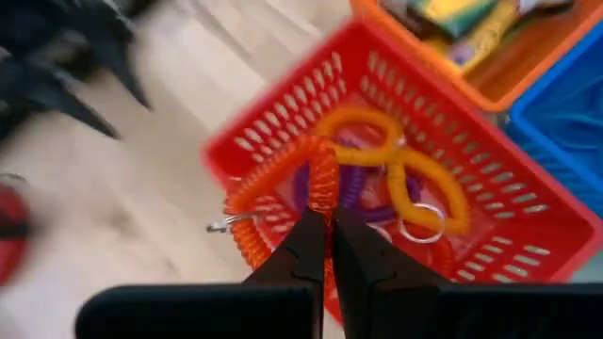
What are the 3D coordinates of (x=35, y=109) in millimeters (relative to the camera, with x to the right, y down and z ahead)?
(-360, -81, 413)

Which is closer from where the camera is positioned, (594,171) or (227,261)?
(594,171)

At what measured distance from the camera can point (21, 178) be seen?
0.405 m

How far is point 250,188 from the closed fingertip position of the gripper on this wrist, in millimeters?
36

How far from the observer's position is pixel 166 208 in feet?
1.223

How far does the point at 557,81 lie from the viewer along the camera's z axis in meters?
0.168

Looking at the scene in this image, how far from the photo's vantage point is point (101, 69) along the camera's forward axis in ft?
1.374

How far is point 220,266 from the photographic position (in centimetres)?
35.3

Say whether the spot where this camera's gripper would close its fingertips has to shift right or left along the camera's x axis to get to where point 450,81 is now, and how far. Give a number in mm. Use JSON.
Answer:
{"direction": "right", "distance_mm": 63}

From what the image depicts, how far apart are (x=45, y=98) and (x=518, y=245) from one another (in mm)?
324

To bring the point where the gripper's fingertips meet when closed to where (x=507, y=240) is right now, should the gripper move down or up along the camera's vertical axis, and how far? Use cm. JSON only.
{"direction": "down", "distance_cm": 2.1}

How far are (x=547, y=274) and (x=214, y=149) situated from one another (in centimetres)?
16.3

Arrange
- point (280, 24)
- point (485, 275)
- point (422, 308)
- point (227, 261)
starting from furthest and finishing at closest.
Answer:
point (280, 24), point (227, 261), point (485, 275), point (422, 308)

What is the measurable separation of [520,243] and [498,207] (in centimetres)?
2.2

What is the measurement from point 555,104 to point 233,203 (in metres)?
0.197

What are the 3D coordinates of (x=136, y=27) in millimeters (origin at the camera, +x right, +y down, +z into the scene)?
(-228, -197, 424)

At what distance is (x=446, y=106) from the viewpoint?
0.152 m

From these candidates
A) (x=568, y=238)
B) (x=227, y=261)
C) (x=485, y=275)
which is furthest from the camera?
(x=227, y=261)

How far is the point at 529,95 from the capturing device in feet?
0.466

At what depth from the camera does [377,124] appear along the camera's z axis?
19.9 cm

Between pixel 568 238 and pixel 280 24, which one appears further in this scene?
pixel 280 24

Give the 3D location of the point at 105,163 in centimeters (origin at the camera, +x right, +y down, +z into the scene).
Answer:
(-25.0, -0.7, 39.3)

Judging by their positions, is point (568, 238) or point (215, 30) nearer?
point (568, 238)

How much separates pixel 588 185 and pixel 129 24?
0.501 meters

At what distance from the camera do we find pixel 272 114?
0.167 metres

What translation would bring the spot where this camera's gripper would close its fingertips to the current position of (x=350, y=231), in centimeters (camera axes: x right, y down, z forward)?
(0.3, -0.2, -2.5)

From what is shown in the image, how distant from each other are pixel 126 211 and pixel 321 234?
37.2 centimetres
